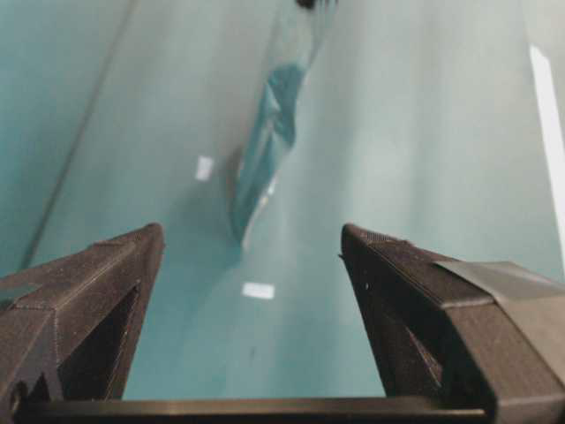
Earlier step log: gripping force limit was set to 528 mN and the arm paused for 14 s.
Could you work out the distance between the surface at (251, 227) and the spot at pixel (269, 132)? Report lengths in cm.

approx. 7.2 cm

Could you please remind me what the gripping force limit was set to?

528 mN

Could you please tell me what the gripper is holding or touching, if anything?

Nothing between its fingers

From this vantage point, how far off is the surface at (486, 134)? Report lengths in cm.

approx. 40.5 cm

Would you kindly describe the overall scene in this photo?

Two dark, brownish gripper fingers reach in from the lower left and lower right, with a gap between them. Beyond them is a smooth, pale blue-green surface with a few white marks and a narrow, crumpled-looking teal shape. A small dark object is partly visible at the top edge, and the background is somewhat blurry.

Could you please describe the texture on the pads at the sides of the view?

They have a rough, speckled, grainy texture.

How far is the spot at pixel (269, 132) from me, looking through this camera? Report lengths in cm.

approx. 37.2 cm

